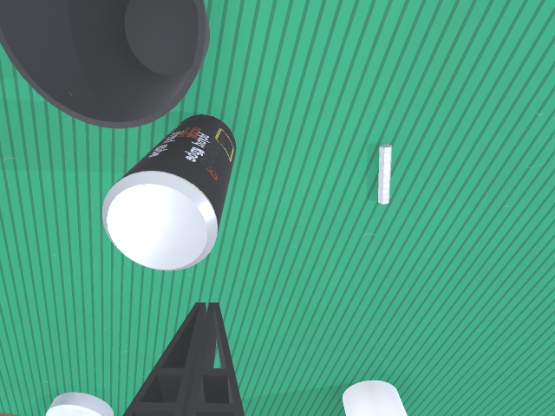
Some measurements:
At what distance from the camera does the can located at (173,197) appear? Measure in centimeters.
12.2 cm
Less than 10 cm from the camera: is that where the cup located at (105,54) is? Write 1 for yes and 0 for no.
0
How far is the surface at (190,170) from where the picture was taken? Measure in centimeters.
13.3 cm
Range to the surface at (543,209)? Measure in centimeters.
29.6 cm
